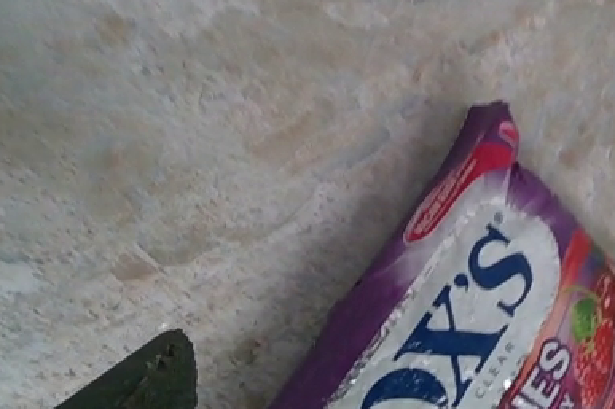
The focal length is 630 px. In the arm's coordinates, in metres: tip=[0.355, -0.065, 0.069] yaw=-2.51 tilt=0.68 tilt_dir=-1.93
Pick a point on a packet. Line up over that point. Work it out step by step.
Packet: at (451, 385)
Spot straight below the gripper: (258, 260)
Error right in the picture ≈ 0.031 m
Error up in the picture ≈ -0.027 m
Picture right, in the arm's axes = (cos(yaw), sin(yaw)) = (cos(-2.51), sin(-2.51)) = (-0.807, -0.590)
Picture up, in the arm's axes = (-sin(yaw), cos(yaw)) = (0.590, -0.807)
Move = error right * picture right + error up * picture up = 0.031 * (-0.807, -0.590) + (-0.027) * (0.590, -0.807) = (-0.041, 0.003) m
New position = tip + move = (0.355, -0.065) + (-0.041, 0.003) = (0.314, -0.062) m
Length of the move = sqrt((-0.041)^2 + 0.003^2) = 0.041 m
Lined up to begin with (within 0.02 m)? 0.041 >= 0.02, so no
